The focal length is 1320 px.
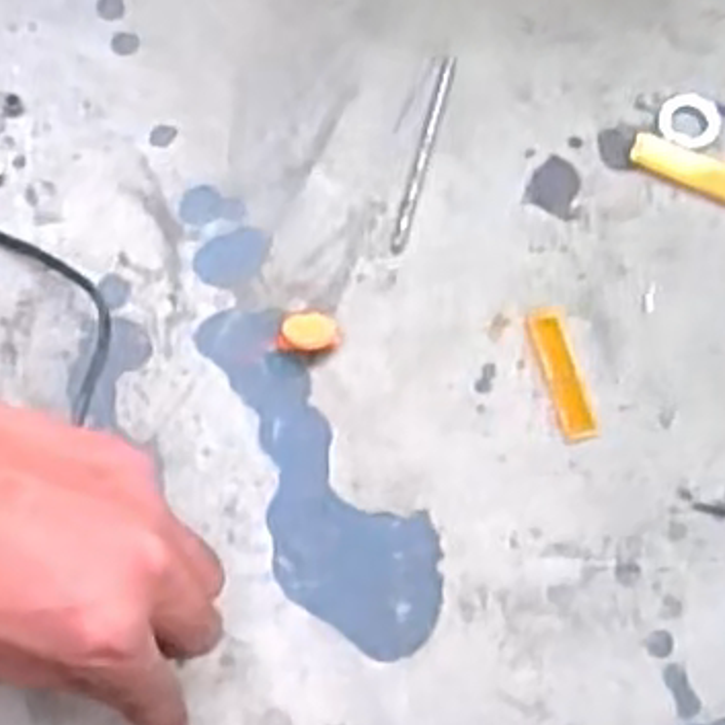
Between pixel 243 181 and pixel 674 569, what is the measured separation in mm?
208

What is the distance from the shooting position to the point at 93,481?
380 mm

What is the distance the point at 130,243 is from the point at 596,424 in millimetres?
181

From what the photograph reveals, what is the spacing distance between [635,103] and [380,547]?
19.3cm

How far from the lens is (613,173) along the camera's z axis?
0.510 m

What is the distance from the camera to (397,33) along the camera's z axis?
51.7cm

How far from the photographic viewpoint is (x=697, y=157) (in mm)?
514

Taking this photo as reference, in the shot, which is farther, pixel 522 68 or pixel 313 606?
pixel 522 68

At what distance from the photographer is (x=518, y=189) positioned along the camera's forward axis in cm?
50.5

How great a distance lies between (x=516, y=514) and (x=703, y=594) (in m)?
0.069

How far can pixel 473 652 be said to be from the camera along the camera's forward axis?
1.505ft

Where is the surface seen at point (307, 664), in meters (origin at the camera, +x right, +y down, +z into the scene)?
(-0.019, 0.104, 0.450)

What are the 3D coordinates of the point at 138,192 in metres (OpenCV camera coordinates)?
(-0.084, -0.064, 0.490)

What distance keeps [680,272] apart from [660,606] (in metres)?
0.123

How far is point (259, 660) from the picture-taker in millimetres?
449

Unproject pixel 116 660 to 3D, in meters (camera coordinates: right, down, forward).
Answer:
(-0.069, 0.083, 0.359)

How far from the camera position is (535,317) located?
1.610 ft

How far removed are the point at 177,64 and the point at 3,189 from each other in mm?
83

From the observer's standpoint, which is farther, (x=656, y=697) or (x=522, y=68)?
(x=522, y=68)

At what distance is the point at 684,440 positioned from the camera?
0.485 m
